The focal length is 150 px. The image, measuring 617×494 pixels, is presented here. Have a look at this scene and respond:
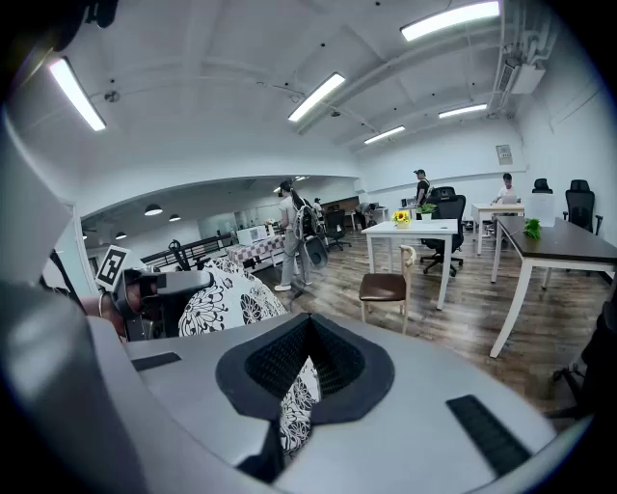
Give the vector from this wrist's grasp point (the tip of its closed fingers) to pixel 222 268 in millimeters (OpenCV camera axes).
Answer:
(-143, -6, 119)

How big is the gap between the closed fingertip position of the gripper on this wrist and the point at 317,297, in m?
1.834

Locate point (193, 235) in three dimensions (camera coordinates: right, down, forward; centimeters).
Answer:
(-590.4, -25.6, 623.8)

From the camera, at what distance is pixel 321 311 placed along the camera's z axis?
5.015 feet

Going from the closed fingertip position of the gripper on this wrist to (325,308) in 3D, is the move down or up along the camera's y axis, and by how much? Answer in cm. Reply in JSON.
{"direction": "down", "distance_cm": 71.5}

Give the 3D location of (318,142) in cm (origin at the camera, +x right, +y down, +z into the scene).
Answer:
(27.8, -319.7, 420.4)

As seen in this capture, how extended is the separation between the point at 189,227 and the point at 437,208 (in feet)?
29.173

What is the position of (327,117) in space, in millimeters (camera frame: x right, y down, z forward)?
(458, -3288, 3183)

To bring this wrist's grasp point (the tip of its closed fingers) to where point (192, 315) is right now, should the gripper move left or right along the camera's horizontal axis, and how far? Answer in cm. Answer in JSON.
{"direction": "left", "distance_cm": 13.6}

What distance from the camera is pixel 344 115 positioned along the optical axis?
10.296 ft

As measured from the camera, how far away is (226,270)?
0.759 ft

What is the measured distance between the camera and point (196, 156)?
2.280 metres

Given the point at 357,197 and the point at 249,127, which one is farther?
the point at 357,197

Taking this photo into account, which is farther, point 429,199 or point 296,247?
point 296,247

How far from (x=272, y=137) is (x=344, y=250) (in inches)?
136.13

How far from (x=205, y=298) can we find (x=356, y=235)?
499.7 centimetres

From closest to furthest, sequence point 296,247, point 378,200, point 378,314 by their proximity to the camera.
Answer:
point 378,314 < point 296,247 < point 378,200

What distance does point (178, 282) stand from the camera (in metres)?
0.153

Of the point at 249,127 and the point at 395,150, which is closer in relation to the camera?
the point at 249,127

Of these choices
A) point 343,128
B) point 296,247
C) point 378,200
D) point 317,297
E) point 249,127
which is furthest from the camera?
point 378,200

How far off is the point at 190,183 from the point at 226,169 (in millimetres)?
797

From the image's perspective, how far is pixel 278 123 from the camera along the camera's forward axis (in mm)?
3204

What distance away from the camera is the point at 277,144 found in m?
3.375

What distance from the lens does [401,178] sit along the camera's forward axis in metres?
4.432

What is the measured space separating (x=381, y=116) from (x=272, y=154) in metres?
3.264

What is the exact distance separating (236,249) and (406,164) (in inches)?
219.76

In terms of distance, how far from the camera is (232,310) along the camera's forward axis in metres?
0.183
